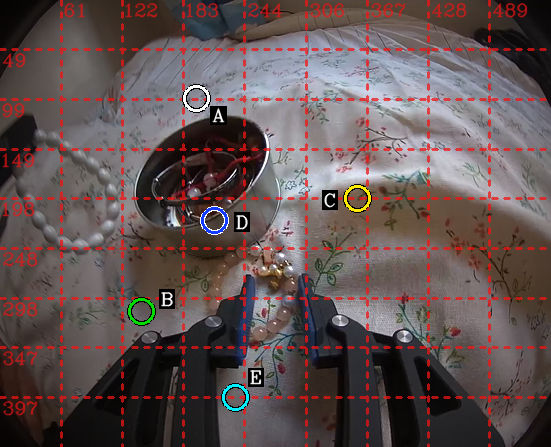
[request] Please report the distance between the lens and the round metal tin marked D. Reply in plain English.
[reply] Approximately 10.6 centimetres.
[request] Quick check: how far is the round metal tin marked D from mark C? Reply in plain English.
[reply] approx 8.1 centimetres
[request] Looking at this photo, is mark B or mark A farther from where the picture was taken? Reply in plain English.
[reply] Mark A lies farther out.
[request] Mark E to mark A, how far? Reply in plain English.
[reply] It comes to 41.0 centimetres.
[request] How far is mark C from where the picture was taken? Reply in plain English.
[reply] Looks like 11.6 centimetres.
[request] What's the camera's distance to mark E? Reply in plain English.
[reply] Its depth is about 8.1 centimetres.
